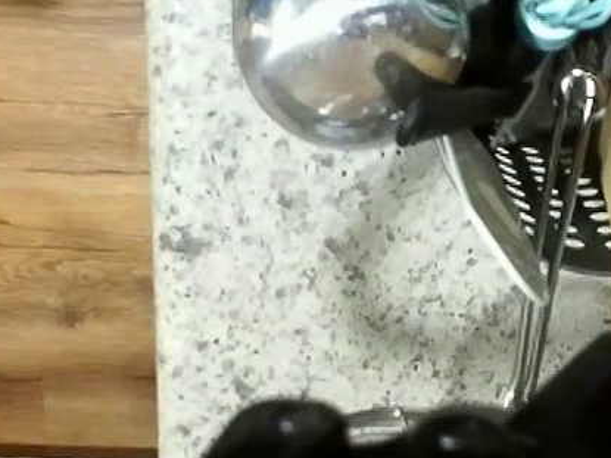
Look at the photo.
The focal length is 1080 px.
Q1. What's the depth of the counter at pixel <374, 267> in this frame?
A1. The depth is 51.8 centimeters.

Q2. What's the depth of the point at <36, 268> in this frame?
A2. The depth is 149.8 centimeters.

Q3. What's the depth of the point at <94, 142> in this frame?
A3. The depth is 142.9 centimeters.

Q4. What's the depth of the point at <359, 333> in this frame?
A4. The depth is 53.0 centimeters.

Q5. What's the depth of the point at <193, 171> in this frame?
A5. The depth is 50.9 centimeters.

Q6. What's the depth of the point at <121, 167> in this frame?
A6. The depth is 143.9 centimeters.

